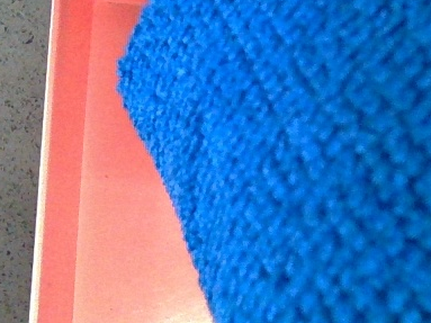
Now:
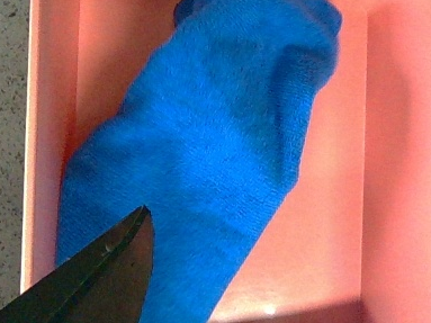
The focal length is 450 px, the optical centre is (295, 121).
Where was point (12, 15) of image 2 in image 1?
[29, 41]
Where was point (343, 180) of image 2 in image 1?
hidden
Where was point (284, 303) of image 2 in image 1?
hidden
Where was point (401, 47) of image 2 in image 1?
hidden
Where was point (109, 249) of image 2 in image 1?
on the gripper
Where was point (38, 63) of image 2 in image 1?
[55, 88]
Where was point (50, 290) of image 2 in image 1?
on the gripper
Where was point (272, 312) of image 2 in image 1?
out of view
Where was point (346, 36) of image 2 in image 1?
hidden
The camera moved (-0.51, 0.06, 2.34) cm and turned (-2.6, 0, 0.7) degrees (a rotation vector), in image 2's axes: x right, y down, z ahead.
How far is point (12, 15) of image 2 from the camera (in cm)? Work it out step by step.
Match in image 1: (29, 41)
Lens distortion: small
Corrected for the turn = (29, 41) rotated by (2.6, 0, -0.7) degrees = (26, 23)
Shift in x = 26 - 12 = 14 px
Pixels from centre = 26 - 295 = -269 px
Depth = (focal length * move right - pixels from centre * move ahead) / shift = (450 * (-0.51) - (-269) * 2.34) / 14 = (-229.5 - (-629.46)) / 14 = 399.96 / 14 = 28.6 cm
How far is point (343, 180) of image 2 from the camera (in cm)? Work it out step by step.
Match in image 1: hidden, so can't triangulate
Depth by eye: about 37.5 cm
